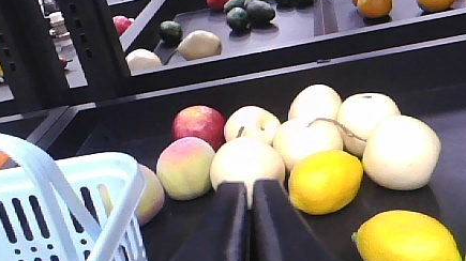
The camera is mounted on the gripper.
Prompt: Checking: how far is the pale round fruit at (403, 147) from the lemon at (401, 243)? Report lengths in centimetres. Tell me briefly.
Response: Going straight from the pale round fruit at (403, 147) to the lemon at (401, 243) covers 14.1 centimetres.

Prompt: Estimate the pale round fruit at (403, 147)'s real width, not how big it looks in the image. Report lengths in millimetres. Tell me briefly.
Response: The pale round fruit at (403, 147) is roughly 72 millimetres across.

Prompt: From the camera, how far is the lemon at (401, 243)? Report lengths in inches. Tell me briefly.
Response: In camera coordinates, the lemon at (401, 243) has a depth of 17.2 inches.

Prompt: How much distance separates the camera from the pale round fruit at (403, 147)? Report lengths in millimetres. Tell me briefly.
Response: In camera coordinates, the pale round fruit at (403, 147) has a depth of 555 millimetres.

